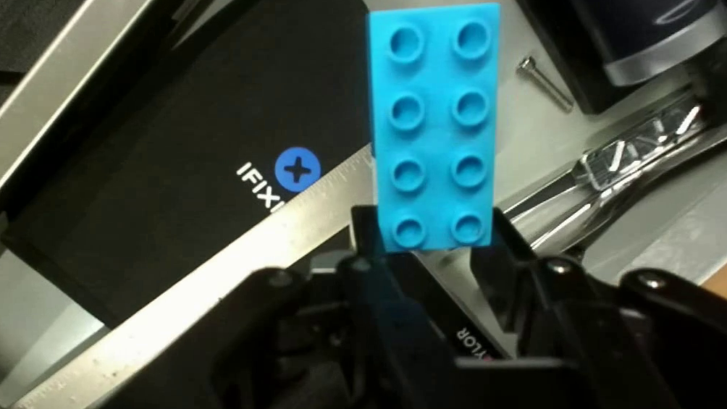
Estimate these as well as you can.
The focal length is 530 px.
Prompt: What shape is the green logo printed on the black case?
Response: The logo on the black case is blue rather than green, and it is round with a cross-like mark in it.

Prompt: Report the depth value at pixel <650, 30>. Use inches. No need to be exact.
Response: About 8 in

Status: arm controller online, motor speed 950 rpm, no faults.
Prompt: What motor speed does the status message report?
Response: The status message reports a motor speed of 950 rpm.

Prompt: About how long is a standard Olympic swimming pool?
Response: A standard Olympic swimming pool is 50 metres long.

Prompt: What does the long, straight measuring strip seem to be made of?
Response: It seems to be made of metal.

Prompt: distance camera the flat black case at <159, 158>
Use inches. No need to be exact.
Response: About 10 in

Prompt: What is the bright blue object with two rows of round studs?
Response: A toy building brick

